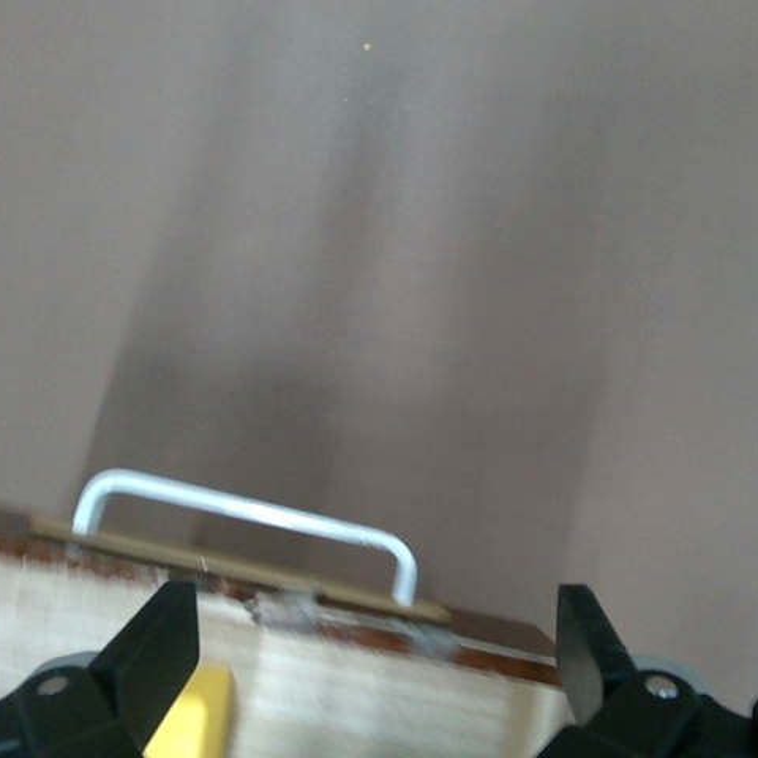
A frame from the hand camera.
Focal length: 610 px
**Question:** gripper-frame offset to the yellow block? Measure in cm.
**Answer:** left by 9.1 cm, down by 10.3 cm, forward by 10.4 cm

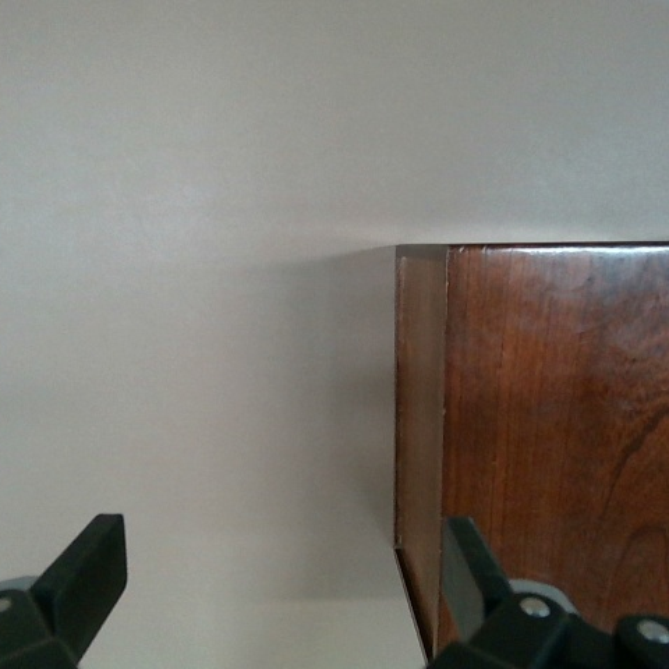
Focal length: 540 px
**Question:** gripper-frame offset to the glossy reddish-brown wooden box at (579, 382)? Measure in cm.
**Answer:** right by 19.1 cm, up by 1.5 cm, forward by 21.1 cm

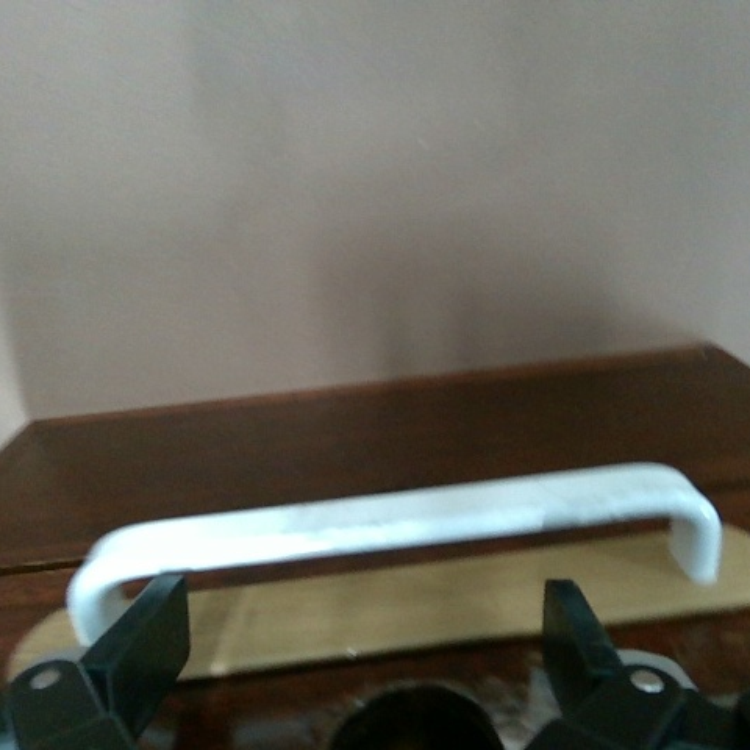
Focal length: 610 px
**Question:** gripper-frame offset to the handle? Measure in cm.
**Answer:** right by 4.2 cm, up by 3.3 cm, back by 1.3 cm

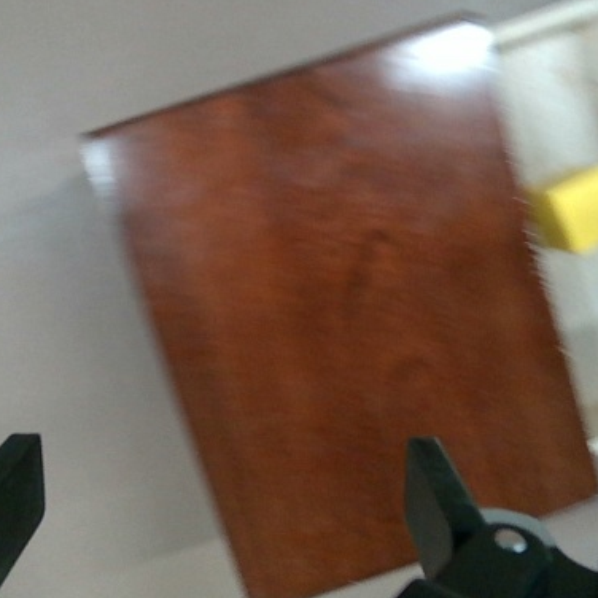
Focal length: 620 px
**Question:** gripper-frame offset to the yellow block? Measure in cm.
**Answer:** right by 24.9 cm, up by 5.4 cm, forward by 30.2 cm

